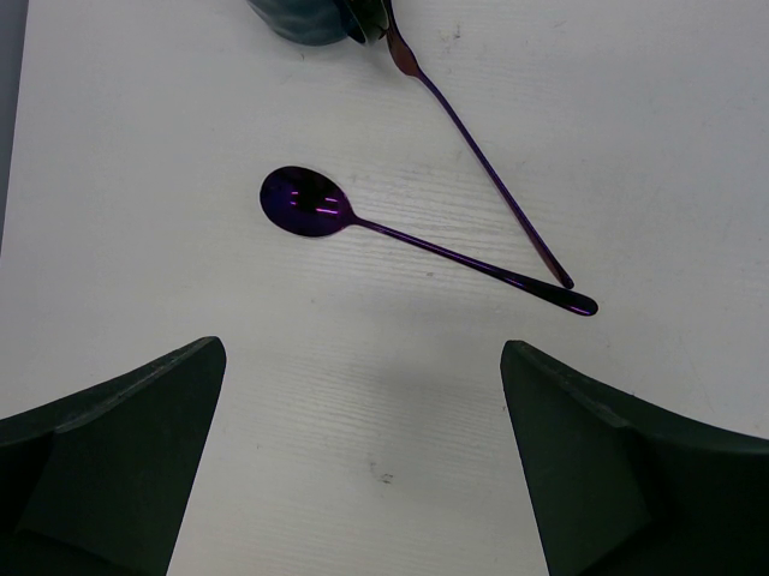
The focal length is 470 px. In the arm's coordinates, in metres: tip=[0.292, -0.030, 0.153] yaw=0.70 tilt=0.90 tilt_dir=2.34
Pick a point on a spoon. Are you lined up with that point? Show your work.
Spoon: pixel (303, 203)
Going straight down, the gripper lands at: (390, 325)
Error right in the picture ≈ -0.049 m
Error up in the picture ≈ 0.071 m
Picture right, in the arm's axes = (cos(yaw), sin(yaw)) = (cos(0.70), sin(0.70)) = (0.765, 0.644)
Picture up, in the arm's axes = (-sin(yaw), cos(yaw)) = (-0.644, 0.765)
Move = error right × picture right + error up × picture up = -0.049 × (0.765, 0.644) + 0.071 × (-0.644, 0.765) = (-0.083, 0.023) m
Goal = tip + move = (0.292, -0.030) + (-0.083, 0.023) = (0.209, -0.007) m
Length of the move = √((-0.083)² + 0.023²) = 0.086 m
Lined up (within 0.02 m)? 0.086 ≥ 0.02, so no
